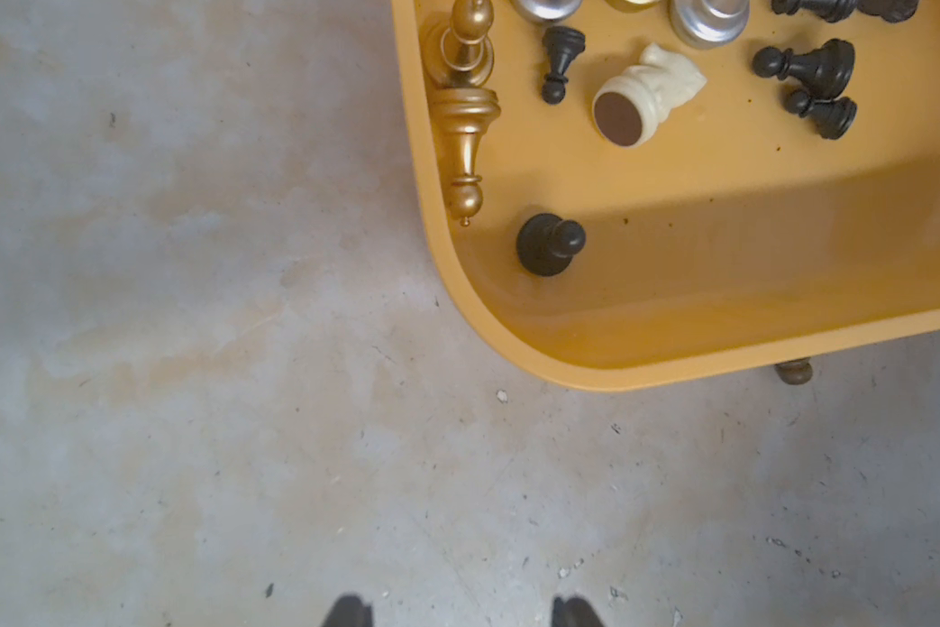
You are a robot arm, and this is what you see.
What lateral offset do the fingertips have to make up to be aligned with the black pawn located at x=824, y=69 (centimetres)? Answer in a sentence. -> The left/right displacement of the black pawn located at x=824, y=69 relative to the tool tip is 14.4 centimetres to the right.
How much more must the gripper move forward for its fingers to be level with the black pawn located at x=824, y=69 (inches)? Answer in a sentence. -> Moving straight along its axis, the tool tip reaches the level of the black pawn located at x=824, y=69 after 6.8 inches.
